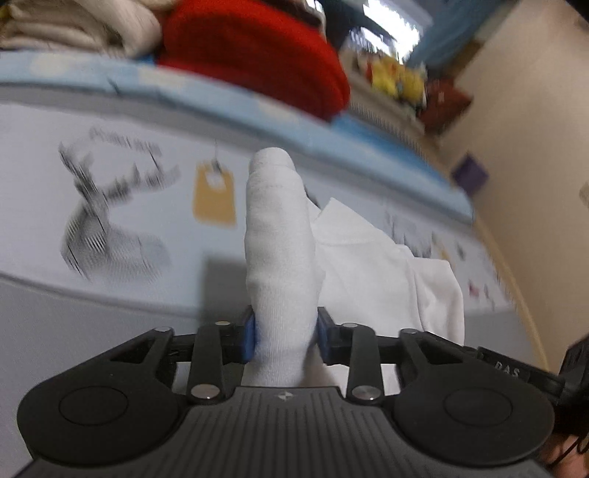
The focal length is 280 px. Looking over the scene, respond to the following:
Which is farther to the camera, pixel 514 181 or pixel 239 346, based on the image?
pixel 514 181

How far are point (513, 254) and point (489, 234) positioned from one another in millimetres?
360

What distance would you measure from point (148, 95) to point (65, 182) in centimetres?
30.0

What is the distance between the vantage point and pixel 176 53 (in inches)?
21.46

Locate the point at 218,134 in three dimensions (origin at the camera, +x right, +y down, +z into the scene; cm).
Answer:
(-13.4, -21.3, 47.9)

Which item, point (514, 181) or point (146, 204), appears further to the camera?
point (514, 181)

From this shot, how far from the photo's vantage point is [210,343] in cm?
8.6

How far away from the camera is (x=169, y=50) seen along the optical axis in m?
0.534

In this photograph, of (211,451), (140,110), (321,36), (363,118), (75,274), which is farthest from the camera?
(363,118)

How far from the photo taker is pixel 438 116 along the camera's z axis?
137.0cm

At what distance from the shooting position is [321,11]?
0.606m

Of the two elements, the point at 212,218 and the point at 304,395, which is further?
the point at 212,218

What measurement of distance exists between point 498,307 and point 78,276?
3.439ft

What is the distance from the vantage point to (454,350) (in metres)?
0.077

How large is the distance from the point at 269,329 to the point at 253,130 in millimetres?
524

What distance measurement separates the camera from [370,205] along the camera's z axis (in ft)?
2.002

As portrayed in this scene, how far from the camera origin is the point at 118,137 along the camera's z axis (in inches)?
13.35

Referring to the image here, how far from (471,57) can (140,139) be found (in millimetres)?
2393

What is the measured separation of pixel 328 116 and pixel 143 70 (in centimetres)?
56.6

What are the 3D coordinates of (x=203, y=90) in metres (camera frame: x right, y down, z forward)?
(-0.193, -0.349, 0.520)

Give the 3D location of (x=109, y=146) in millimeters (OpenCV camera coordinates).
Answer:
(-264, -148, 320)

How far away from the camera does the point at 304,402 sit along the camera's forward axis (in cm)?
5.8

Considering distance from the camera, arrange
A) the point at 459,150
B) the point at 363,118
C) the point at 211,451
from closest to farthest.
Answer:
1. the point at 211,451
2. the point at 363,118
3. the point at 459,150
